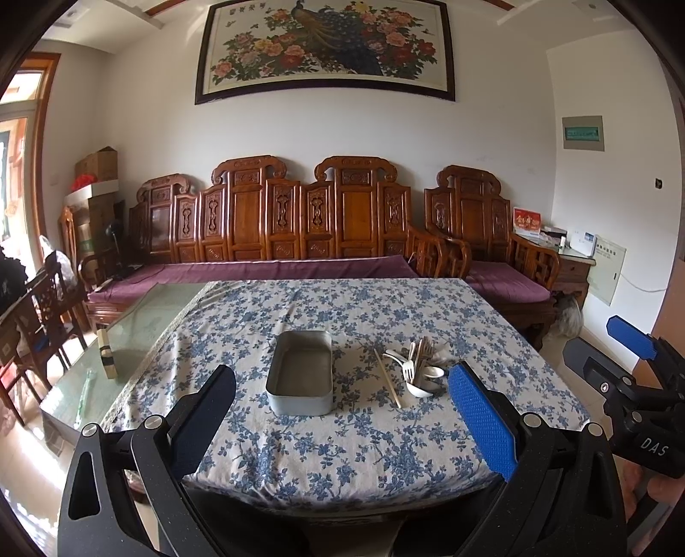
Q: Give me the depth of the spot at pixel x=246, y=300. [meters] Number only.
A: 0.863
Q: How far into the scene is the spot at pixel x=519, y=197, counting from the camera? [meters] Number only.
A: 1.638
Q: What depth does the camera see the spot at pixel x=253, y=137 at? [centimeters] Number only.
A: 147.0
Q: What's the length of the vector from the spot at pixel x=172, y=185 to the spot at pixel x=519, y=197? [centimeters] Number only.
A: 263.3
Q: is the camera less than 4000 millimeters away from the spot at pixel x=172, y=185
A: Yes
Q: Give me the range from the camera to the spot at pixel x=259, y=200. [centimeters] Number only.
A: 156.9
